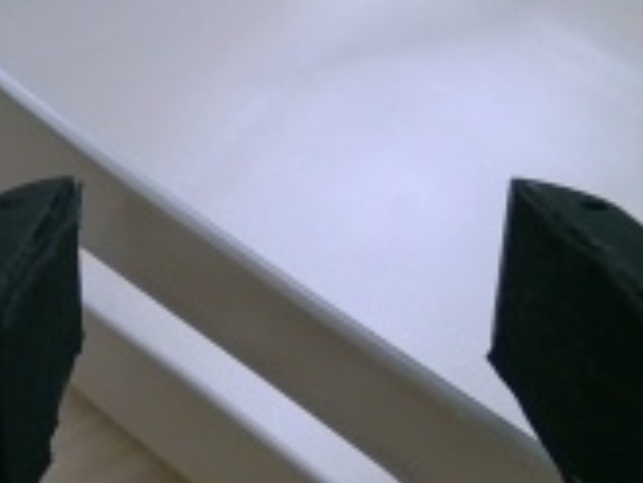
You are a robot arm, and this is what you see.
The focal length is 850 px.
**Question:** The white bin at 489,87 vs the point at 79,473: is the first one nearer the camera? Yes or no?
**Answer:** no

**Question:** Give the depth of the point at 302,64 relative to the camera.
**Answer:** 32.0 cm

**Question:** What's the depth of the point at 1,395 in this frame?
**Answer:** 7.2 cm

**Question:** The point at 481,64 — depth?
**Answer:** 33.9 cm

